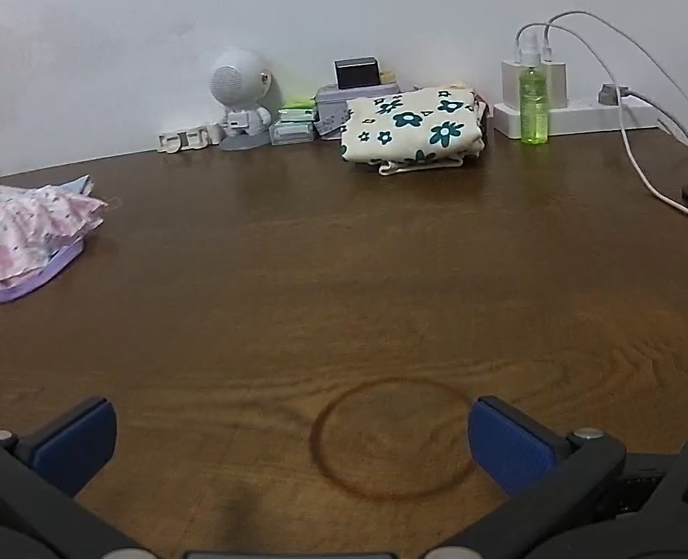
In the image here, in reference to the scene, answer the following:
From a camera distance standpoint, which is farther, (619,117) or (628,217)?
(619,117)

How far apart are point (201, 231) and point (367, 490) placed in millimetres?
314

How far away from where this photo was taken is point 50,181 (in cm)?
72.9

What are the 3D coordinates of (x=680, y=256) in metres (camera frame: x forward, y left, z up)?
(0.338, -0.234, 0.015)

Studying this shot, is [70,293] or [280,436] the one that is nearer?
[280,436]

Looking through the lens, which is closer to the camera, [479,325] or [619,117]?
[479,325]

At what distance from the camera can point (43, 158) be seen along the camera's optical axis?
32.54 inches

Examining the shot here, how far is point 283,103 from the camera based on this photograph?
2.431 ft

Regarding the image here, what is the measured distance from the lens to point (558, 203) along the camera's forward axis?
0.44 m

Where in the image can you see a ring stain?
[395,437]

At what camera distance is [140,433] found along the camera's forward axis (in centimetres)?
25.1

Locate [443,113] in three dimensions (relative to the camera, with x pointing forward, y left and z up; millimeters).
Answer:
(526, -100, 161)

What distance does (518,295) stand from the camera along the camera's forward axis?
324 millimetres

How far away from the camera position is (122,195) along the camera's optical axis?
1.975 ft

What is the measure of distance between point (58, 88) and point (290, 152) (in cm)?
43.2

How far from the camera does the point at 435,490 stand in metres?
0.21

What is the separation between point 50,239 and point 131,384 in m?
0.23

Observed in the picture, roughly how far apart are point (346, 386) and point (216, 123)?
0.60 meters
